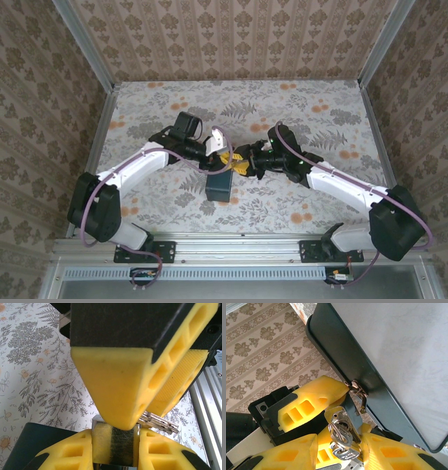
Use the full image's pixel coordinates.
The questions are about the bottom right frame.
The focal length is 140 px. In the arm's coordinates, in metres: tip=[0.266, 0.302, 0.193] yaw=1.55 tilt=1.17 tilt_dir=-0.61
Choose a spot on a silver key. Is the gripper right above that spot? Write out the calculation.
Silver key: at (344, 451)
Where the gripper would land: (356, 423)
Gap right in the picture ≈ 0.008 m, ignoring height (the point only appears left of the landing spot because of the viewpoint)
Gap up in the picture ≈ 0.008 m, ignoring height (the point only appears below the landing spot because of the viewpoint)
Picture right, in the arm's axes = (cos(yaw), sin(yaw)) = (cos(1.55), sin(1.55)) = (0.021, 1.000)
Picture up, in the arm's axes = (-sin(yaw), cos(yaw)) = (-1.000, 0.021)
Move = gap right × picture right + gap up × picture up = 0.008 × (0.021, 1.000) + 0.008 × (-1.000, 0.021) = (-0.008, 0.008) m
New position = tip + move = (0.266, 0.302) + (-0.008, 0.008) = (0.258, 0.310) m
Distance to move = √((-0.008)² + 0.008²) = 0.011 m
Lined up (within 0.02 m)? 0.011 < 0.02, so yes
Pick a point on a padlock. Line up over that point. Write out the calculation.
Padlock: at (336, 415)
Where the gripper would land: (356, 423)
Gap right in the picture ≈ -0.012 m
Gap up in the picture ≈ 0.015 m
Picture right, in the arm's axes = (cos(yaw), sin(yaw)) = (cos(1.55), sin(1.55)) = (0.021, 1.000)
Picture up, in the arm's axes = (-sin(yaw), cos(yaw)) = (-1.000, 0.021)
Move = gap right × picture right + gap up × picture up = -0.012 × (0.021, 1.000) + 0.015 × (-1.000, 0.021) = (-0.015, -0.012) m
New position = tip + move = (0.266, 0.302) + (-0.015, -0.012) = (0.251, 0.290) m
Distance to move = √((-0.015)² + (-0.012)²) = 0.019 m
Lined up already (within 0.02 m)? 0.019 < 0.02, so yes
